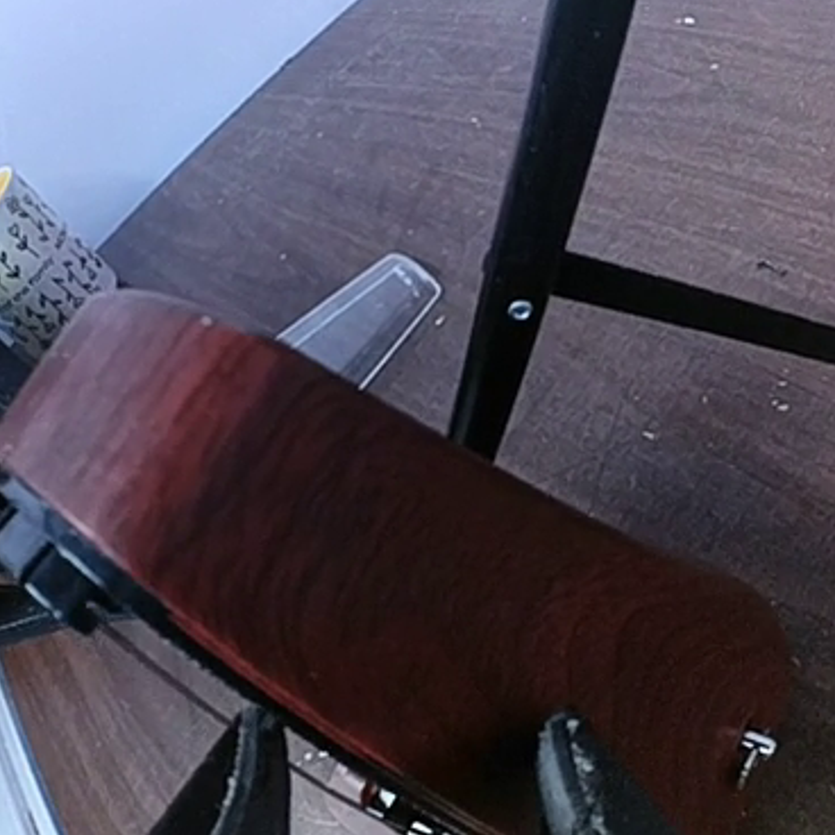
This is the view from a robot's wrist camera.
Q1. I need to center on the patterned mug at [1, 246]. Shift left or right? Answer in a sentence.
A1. The side of the gripper that the patterned mug at [1, 246] is on is the left.

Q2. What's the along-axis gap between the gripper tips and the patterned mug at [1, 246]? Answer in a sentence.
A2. Along the gripper's pointing direction, the patterned mug at [1, 246] lies ahead of the fingertips by 366 mm.

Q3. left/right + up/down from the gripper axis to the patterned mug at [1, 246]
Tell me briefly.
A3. Shift 255 mm to the left and 42 mm down.

